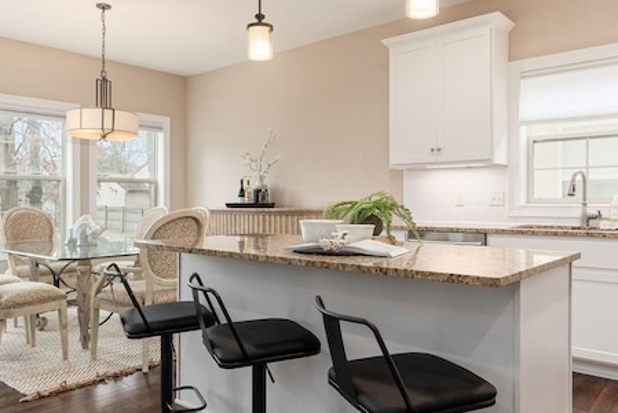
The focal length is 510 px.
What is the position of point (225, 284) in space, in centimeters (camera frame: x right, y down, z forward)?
(-41, 38, 248)

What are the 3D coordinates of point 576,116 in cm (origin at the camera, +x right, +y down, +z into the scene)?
(195, -66, 373)

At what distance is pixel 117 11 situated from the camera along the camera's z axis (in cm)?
445

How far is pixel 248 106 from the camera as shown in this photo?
5.95 m

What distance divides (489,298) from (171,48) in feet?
15.9

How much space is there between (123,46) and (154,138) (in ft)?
4.54

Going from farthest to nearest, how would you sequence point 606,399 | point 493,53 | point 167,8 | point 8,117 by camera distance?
point 8,117, point 167,8, point 493,53, point 606,399

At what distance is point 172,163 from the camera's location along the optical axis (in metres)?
6.63

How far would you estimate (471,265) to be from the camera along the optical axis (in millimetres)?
1600

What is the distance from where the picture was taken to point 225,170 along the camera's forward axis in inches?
245

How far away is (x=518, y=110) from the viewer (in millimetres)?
3906

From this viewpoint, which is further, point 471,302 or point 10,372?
point 10,372

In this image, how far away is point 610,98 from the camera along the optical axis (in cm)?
360

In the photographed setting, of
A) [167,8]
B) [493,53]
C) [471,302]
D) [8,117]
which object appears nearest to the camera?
[471,302]

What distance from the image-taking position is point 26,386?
3.02m

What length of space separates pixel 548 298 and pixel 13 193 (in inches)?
207

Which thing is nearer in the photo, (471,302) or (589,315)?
(471,302)

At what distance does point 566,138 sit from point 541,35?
2.59 feet

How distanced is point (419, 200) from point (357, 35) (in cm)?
171

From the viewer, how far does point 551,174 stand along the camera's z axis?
3.89 metres

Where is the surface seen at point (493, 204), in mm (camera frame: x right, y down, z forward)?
(1467, -15, 4057)

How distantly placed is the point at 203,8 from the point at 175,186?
279 cm

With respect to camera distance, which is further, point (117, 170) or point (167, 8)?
point (117, 170)
